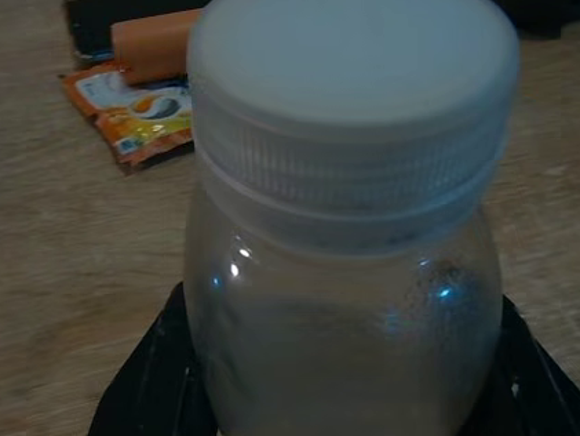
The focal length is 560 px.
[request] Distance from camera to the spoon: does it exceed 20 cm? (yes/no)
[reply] The camera can't see the spoon from here.
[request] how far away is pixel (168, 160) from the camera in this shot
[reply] 24.9 cm from the camera.
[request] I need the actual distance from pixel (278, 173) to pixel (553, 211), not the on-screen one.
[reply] About 19.3 cm, straight-line.
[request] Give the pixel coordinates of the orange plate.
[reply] I can't answer that: there isn't an orange plate in the photo.
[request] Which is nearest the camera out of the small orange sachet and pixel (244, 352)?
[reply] Pixel (244, 352), by the look of it.
